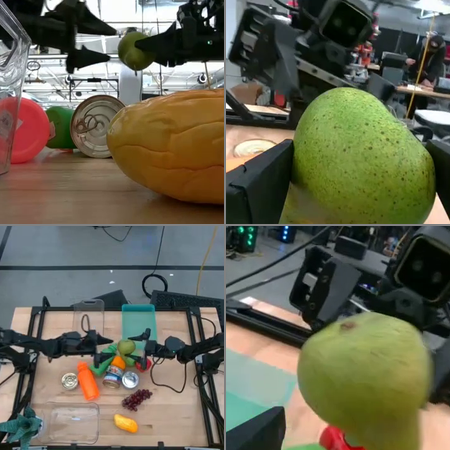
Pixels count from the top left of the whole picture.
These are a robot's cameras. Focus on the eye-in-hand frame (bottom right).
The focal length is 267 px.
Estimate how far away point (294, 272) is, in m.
4.087
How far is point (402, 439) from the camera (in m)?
0.146
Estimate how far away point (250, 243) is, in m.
4.502
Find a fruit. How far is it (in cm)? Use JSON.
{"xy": [367, 386], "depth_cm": 12.5}
